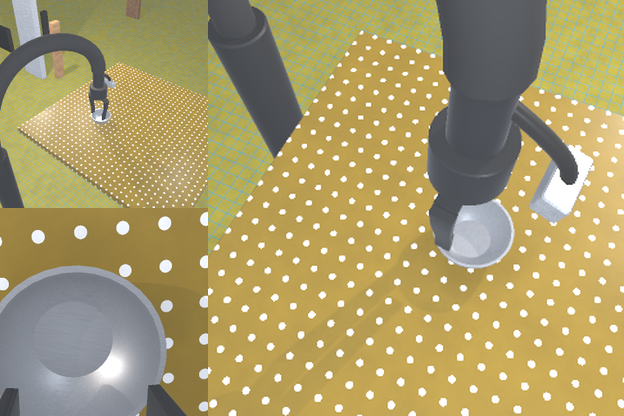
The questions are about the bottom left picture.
How far back from the lens is the spot at pixel (x=65, y=295) in metres?
0.16 metres

Depth reading at the bowl at (x=75, y=350) in metres?
0.17 metres

Tell me the distance from the viewpoint to the spot at pixel (x=35, y=215). Use metres.
0.15 metres

If you stretched a string from the bowl at (x=75, y=350) straight to the spot at pixel (x=105, y=362), how long would it be in metres?
0.02 metres

Range to the spot at pixel (x=173, y=367) in metres?
0.18 metres

